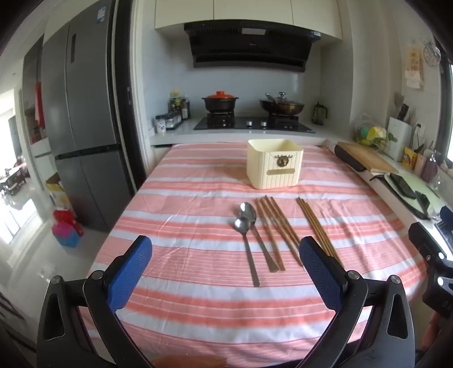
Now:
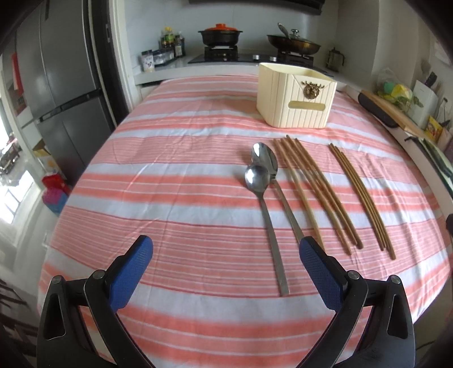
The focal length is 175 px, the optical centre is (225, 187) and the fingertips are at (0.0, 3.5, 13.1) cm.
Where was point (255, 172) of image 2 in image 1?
[241, 221]
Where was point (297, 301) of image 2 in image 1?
[265, 289]
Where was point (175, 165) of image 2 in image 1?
[191, 216]
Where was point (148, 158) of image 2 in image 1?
[172, 211]
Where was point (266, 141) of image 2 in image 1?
[250, 200]
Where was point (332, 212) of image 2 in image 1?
[290, 242]
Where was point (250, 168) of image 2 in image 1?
[238, 218]
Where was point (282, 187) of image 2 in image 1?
[258, 229]
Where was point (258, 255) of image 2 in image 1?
[242, 265]
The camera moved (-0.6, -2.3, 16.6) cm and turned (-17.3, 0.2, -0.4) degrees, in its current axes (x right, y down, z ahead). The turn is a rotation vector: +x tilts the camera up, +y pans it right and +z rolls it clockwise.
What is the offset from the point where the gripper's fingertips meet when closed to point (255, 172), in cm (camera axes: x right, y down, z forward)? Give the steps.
Match in image 1: (241, 221)
Lens distortion: small
Without the rotation = (241, 221) rotated by (17.3, -0.2, 0.4) degrees = (240, 168)
Parallax in x = 240 - 255 = -15 px
Pixels from centre = 240 - 225 = 15 px
Depth = (focal length * move right - pixels from centre * move ahead) / parallax = (175 * (-0.6) - 15 * 16.6) / (-15) = (-105 - 249) / (-15) = -354 / (-15) = 23.6 cm
Right of the camera ≈ 4.2 cm
Down from the camera ≈ -2.1 cm
Offset = (right, down, depth) - fingertips = (4.2, -2.1, 23.6) - (0.0, 3.5, 13.1) = (4.2, -5.6, 10.5) cm
Between the fingers? no
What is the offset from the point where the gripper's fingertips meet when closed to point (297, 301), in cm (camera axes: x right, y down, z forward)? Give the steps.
Match in image 1: (265, 289)
Lens distortion: noticeable, but triangulation still works here
Without the rotation = (265, 289) rotated by (17.3, -0.2, 0.4) degrees = (259, 227)
Parallax in y = 227 - 301 = -74 px
Pixels from centre = 227 - 187 = 40 px
Depth = (focal length * move down - pixels from centre * move ahead) / parallax = (175 * (-2.3) - 40 * 16.6) / (-74) = (-402.5 - 664) / (-74) = -1066.5 / (-74) = 14.4 cm
Right of the camera ≈ 7.6 cm
Down from the camera ≈ 11.9 cm
Offset = (right, down, depth) - fingertips = (7.6, 11.9, 14.4) - (0.0, 3.5, 13.1) = (7.6, 8.4, 1.3) cm
Between the fingers? no
